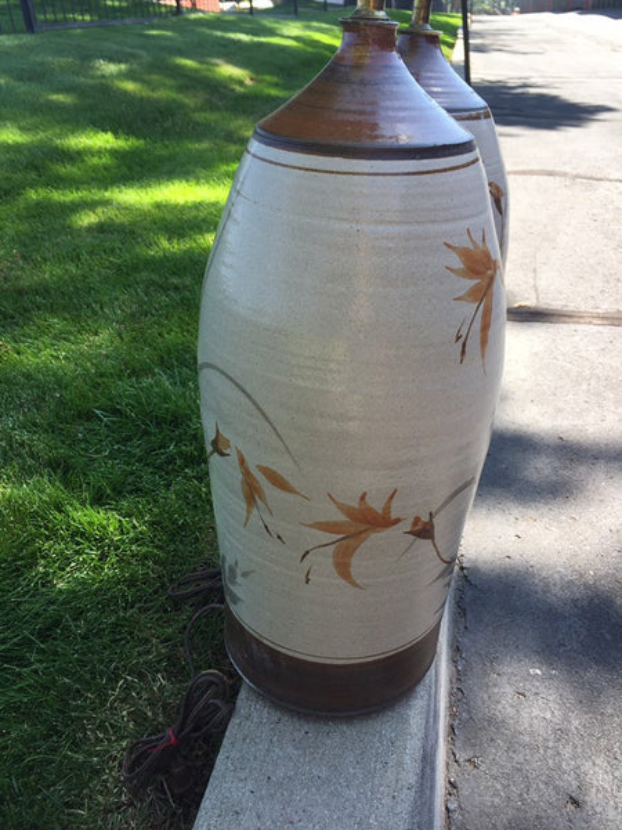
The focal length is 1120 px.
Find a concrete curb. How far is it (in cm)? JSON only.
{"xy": [336, 764], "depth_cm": 83.1}
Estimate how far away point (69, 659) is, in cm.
91.5
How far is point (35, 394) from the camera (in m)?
1.24
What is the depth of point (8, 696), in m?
0.88
